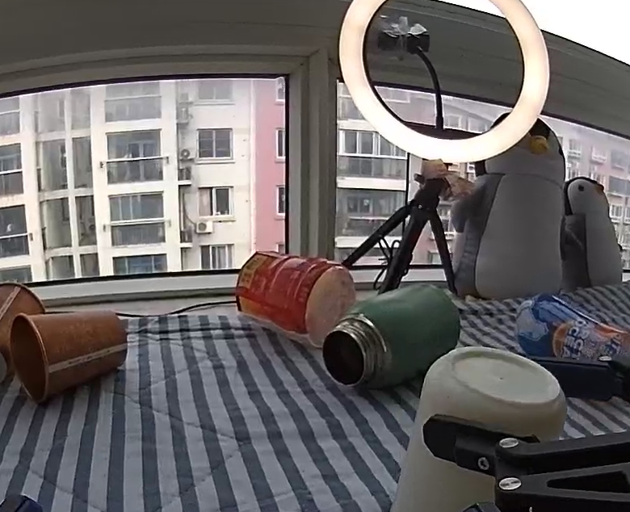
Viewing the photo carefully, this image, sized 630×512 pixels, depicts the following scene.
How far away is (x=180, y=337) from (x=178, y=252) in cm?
25.1

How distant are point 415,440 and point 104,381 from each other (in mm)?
286

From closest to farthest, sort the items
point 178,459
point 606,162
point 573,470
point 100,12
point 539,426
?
point 573,470 → point 539,426 → point 178,459 → point 100,12 → point 606,162

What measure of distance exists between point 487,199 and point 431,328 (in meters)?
0.364

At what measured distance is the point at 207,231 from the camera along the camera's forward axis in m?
0.720

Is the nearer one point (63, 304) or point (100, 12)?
point (100, 12)

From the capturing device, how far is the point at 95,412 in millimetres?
339

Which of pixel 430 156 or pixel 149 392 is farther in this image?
pixel 430 156

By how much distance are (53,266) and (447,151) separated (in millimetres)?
567

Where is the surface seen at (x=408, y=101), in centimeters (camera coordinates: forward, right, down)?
(66.8, 13.2, -21.9)

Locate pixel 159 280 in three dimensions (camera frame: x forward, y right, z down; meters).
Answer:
(0.684, -0.219, 0.032)

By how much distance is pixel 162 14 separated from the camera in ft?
1.876

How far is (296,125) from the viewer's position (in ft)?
2.234

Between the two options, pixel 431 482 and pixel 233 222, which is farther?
pixel 233 222

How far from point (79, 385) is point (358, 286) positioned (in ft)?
1.461

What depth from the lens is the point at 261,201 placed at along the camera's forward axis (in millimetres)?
730

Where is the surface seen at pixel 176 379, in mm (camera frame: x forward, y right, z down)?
(397, -116, 102)

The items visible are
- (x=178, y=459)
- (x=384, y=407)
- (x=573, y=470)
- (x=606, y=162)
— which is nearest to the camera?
(x=573, y=470)

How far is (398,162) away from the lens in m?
0.754

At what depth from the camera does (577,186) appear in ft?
2.541

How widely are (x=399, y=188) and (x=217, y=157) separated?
0.904 ft

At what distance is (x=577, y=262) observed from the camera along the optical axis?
755 millimetres

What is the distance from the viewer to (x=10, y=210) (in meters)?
0.626
